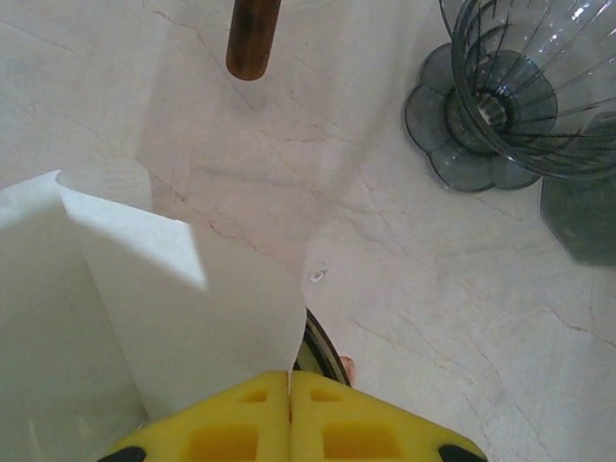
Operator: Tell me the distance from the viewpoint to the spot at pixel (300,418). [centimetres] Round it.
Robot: Approx. 7 cm
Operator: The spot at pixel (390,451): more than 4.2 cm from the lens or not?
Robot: Yes
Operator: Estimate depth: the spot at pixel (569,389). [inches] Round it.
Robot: Approx. 11 in
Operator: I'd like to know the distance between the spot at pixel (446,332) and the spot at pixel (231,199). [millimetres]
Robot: Approx. 147 mm
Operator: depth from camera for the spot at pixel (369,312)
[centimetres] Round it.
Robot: Approx. 27 cm
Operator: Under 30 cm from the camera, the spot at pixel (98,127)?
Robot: Yes
